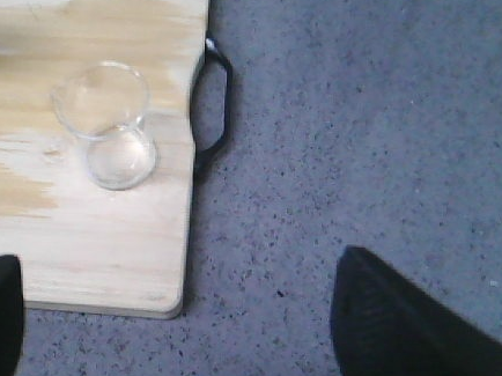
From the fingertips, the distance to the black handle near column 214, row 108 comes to 26.3 cm.
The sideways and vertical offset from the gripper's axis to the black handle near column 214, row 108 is 2.3 cm to the right and 4.3 cm down.
